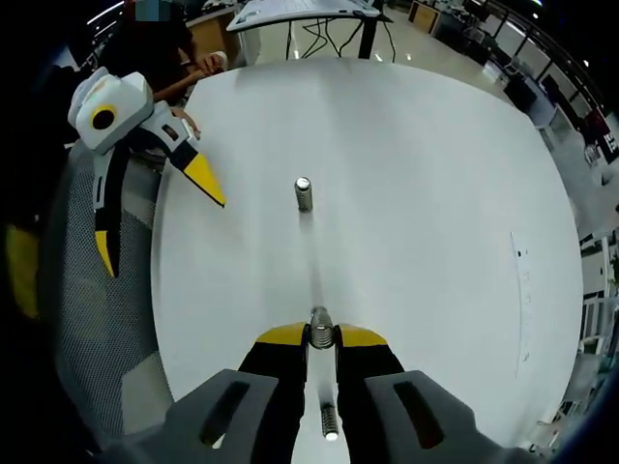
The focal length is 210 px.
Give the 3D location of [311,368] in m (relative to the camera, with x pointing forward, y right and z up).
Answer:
(0.189, -0.006, -0.145)

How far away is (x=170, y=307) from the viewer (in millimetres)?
199

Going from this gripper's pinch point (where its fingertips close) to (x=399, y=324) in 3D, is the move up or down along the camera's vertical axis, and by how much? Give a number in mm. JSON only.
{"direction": "down", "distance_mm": 39}

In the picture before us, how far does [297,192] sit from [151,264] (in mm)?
226

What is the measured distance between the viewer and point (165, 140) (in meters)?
0.131

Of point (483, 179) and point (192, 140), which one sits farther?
point (483, 179)

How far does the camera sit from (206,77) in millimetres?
322

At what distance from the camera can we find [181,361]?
18.1 centimetres

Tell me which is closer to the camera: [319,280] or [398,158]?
[319,280]

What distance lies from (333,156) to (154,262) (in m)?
0.285

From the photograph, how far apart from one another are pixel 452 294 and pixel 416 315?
6.0cm

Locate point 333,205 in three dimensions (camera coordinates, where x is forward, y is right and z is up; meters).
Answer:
(0.237, 0.018, 0.035)

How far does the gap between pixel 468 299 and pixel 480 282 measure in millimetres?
33

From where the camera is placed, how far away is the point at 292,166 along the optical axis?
0.818ft

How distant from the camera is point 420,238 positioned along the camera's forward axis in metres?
0.230

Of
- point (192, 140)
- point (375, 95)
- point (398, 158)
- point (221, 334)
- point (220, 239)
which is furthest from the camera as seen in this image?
point (375, 95)

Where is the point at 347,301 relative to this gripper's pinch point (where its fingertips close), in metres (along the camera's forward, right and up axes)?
(0.084, 0.028, -0.009)

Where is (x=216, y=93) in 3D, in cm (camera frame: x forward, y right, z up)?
(29.7, -20.2, 28.3)

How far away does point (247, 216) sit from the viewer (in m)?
0.231

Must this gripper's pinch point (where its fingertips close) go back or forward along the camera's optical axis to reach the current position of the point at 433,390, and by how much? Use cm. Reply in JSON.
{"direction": "back", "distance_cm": 8.3}

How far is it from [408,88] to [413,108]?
0.076 m

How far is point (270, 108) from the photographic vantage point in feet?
0.916

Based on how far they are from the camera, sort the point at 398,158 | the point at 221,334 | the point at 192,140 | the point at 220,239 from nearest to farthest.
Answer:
the point at 192,140 < the point at 221,334 < the point at 220,239 < the point at 398,158

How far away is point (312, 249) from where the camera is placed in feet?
0.732

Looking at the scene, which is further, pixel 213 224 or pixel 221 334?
pixel 213 224

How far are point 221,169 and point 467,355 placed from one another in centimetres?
43.0

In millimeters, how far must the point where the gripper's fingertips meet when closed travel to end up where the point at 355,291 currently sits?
95
